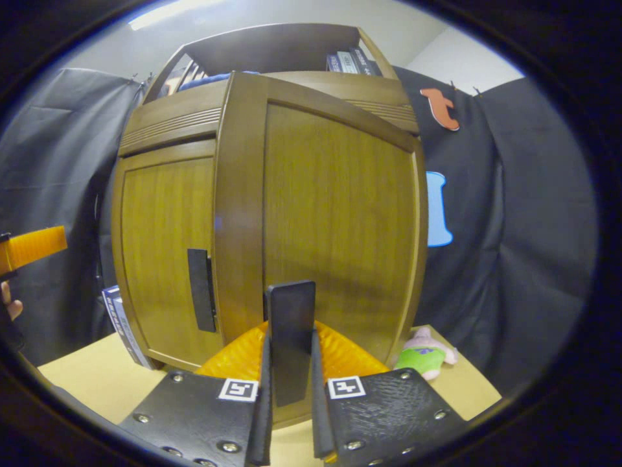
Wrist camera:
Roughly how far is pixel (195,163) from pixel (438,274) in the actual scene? 856 millimetres
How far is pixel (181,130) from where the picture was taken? 252 millimetres
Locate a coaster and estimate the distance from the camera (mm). This image doesn't seem to have a coaster in it.
